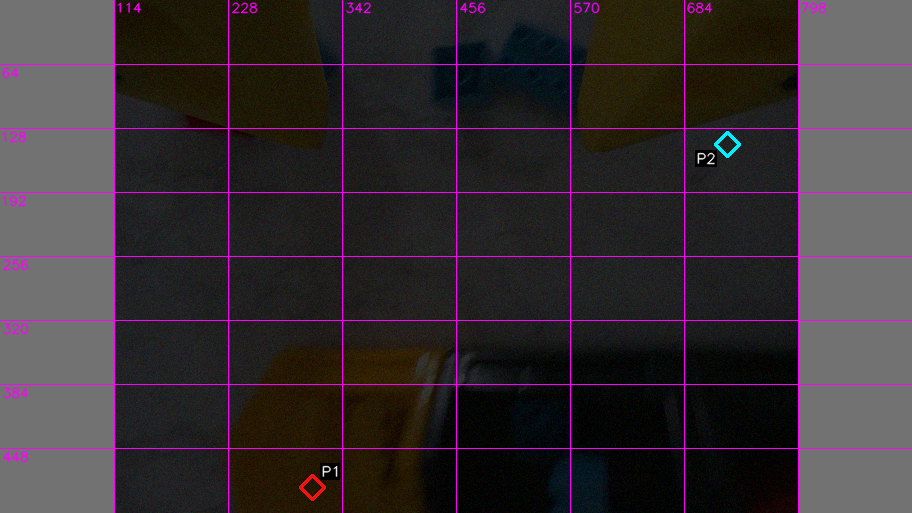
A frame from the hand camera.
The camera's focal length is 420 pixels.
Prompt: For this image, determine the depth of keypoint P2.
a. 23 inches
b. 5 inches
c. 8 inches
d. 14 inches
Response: c

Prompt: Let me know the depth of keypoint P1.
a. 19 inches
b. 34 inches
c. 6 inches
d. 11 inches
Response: d

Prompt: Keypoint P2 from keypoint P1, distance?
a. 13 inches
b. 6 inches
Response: a

